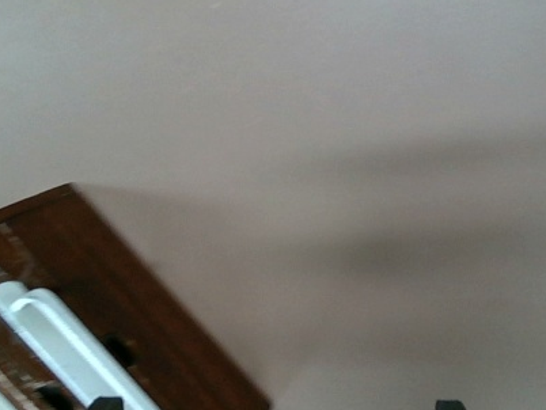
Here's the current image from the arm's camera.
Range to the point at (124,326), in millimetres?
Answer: That's 543 mm.
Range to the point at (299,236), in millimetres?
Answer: That's 556 mm.
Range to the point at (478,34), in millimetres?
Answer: That's 432 mm.
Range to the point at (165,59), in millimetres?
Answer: That's 534 mm.
